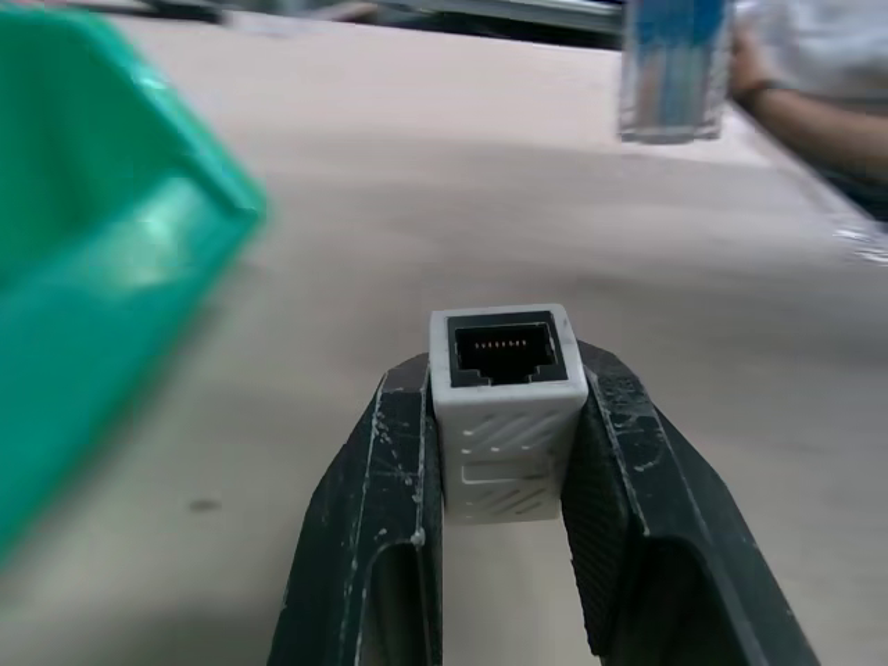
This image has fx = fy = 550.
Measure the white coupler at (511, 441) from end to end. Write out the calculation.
True size ~ 3.4 cm
Edge pixels: (504, 307), (516, 520)
Apparent size = sqrt((516 - 504)**2 + (520 - 307)**2) = 213 px
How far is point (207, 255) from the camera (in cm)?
13.2
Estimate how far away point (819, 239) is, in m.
0.234
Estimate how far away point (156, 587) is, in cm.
9.3
